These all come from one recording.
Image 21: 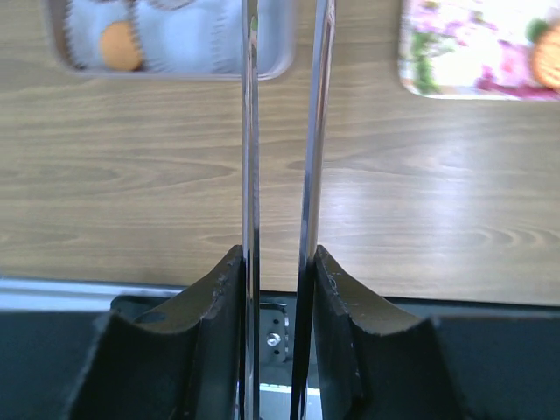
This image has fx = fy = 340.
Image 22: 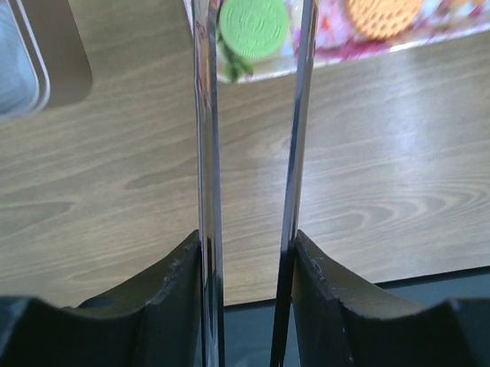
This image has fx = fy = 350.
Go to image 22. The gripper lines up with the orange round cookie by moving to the right.
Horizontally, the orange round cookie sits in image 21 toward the left.
